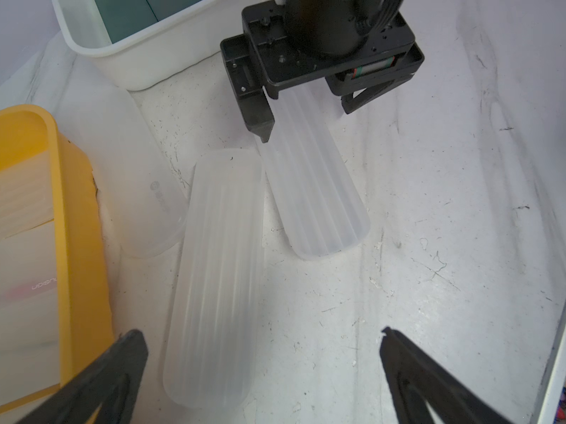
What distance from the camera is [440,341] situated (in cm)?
20.5

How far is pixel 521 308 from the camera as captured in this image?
211 millimetres

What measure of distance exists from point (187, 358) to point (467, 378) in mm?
228

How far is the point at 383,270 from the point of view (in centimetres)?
22.5

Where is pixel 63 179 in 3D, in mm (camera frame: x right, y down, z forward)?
(-198, -28, 202)

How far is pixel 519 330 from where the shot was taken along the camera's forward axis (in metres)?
0.206

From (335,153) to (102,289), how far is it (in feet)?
0.865

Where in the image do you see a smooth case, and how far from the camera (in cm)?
[131,176], 26.7 cm

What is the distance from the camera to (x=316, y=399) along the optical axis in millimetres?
197

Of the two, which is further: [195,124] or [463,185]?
[195,124]

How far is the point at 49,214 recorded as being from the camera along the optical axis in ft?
0.780

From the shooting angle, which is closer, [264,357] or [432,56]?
[264,357]

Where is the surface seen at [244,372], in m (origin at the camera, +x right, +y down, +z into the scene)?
(-0.033, 0.129, 0.204)

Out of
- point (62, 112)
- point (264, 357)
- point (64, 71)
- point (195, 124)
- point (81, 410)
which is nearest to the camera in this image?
point (81, 410)

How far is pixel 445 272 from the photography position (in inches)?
8.72

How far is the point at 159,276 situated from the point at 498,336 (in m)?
0.300

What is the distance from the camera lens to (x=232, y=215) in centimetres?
24.6

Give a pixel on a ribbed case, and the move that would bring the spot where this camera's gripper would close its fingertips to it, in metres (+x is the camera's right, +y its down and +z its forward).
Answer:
(219,279), offset (-0.055, 0.012, 0.132)

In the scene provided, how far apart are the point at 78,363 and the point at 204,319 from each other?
92 millimetres
